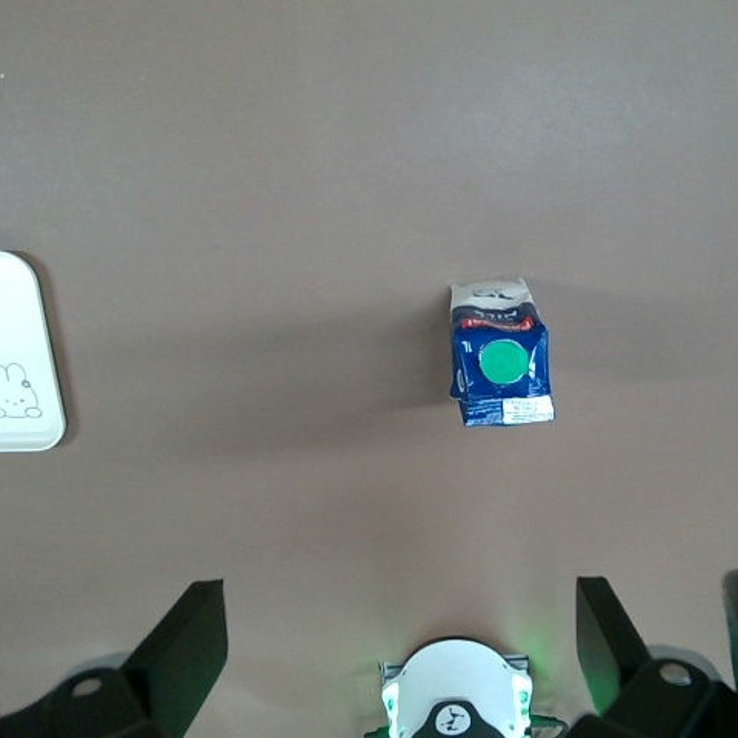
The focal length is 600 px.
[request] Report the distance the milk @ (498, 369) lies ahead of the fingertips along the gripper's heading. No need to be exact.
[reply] 27 centimeters
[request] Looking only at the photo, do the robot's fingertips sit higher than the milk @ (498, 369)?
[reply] No
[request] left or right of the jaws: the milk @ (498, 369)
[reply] Right
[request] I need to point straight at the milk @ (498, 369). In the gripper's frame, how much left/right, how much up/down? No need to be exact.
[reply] Right by 6 centimeters, up by 3 centimeters
